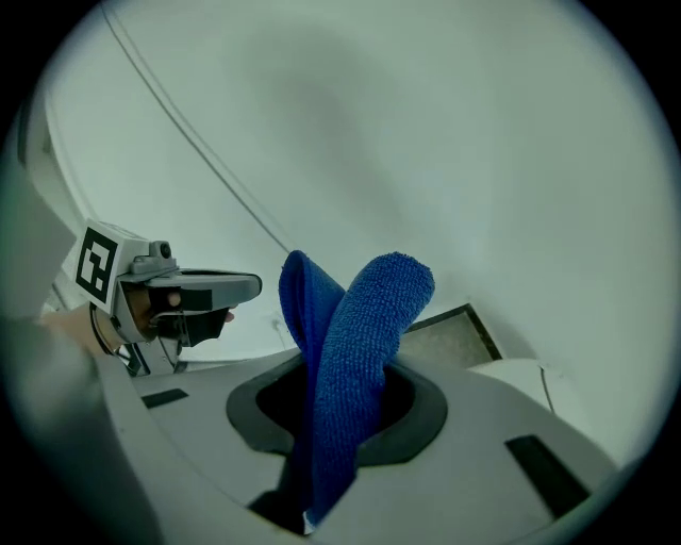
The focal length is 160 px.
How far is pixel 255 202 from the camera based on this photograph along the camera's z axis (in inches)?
14.72

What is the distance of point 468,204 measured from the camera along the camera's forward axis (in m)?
0.415

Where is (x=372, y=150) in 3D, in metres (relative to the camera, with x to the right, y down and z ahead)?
(0.075, -0.280, 0.323)

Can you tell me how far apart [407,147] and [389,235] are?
250 millimetres

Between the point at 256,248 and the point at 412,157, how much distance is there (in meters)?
0.500

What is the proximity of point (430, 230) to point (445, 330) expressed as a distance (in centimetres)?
59.8

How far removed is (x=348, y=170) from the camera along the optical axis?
35.2 centimetres

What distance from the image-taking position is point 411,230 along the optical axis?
0.472 metres

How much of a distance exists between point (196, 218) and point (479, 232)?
0.949 m

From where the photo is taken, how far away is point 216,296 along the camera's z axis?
12.9cm

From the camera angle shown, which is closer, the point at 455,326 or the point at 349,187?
the point at 349,187

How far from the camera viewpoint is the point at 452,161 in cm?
33.3

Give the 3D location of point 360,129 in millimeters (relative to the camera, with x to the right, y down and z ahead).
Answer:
(43, -314, 290)

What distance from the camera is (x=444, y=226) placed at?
0.465m

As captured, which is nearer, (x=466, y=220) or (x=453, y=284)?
(x=466, y=220)

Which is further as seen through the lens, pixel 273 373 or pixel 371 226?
pixel 371 226

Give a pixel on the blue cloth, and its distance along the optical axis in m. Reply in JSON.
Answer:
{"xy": [356, 342], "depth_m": 0.065}

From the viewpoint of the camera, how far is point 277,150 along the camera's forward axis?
303 mm
